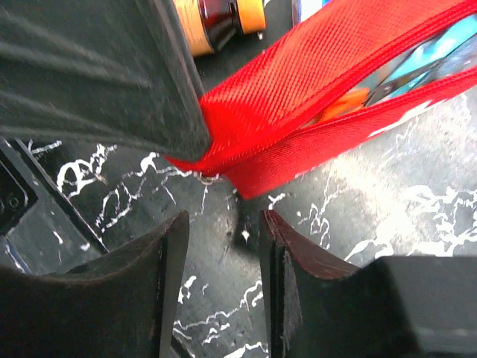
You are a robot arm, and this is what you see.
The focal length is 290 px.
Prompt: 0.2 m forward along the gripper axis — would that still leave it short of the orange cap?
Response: no

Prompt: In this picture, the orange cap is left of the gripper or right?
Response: right

